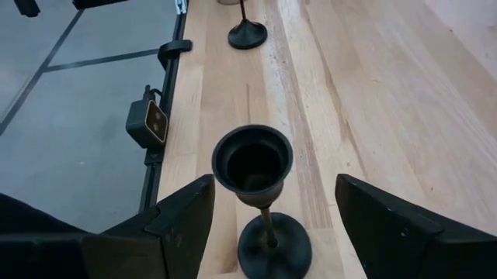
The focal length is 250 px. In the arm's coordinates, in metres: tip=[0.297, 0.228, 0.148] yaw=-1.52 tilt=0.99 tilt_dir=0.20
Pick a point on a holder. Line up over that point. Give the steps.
Holder: at (255, 193)
Spot straight below the gripper: (274, 185)
Offset right in the image ≈ -0.006 m
Offset up in the image ≈ -0.009 m
Image right, in the arm's axes = (cos(yaw), sin(yaw)) = (cos(-1.52), sin(-1.52)) = (0.051, -0.999)
Image up, in the arm's axes = (-sin(yaw), cos(yaw)) = (0.999, 0.051)
Move = offset right · image right + offset up · image up = -0.006 · (0.051, -0.999) + (-0.009) · (0.999, 0.051) = (-0.009, 0.006) m
New position = tip + move = (0.297, 0.228) + (-0.009, 0.006) = (0.288, 0.234) m
Length of the move = √((-0.009)² + 0.006²) = 0.011 m
Lined up before the move (within 0.02 m)? 0.011 < 0.02, so yes
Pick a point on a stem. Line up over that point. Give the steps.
Stem: at (248, 32)
Spot straight below the gripper: (274, 185)
Offset right in the image ≈ -0.047 m
Offset up in the image ≈ 0.344 m
Image right, in the arm's axes = (cos(yaw), sin(yaw)) = (cos(-1.52), sin(-1.52)) = (0.051, -0.999)
Image up, in the arm's axes = (-sin(yaw), cos(yaw)) = (0.999, 0.051)
Move = offset right · image right + offset up · image up = -0.047 · (0.051, -0.999) + 0.344 · (0.999, 0.051) = (0.341, 0.064) m
New position = tip + move = (0.297, 0.228) + (0.341, 0.064) = (0.638, 0.292) m
Length of the move = √(0.341² + 0.064²) = 0.347 m
Lined up before the move (within 0.02 m)? 0.347 ≥ 0.02, so no
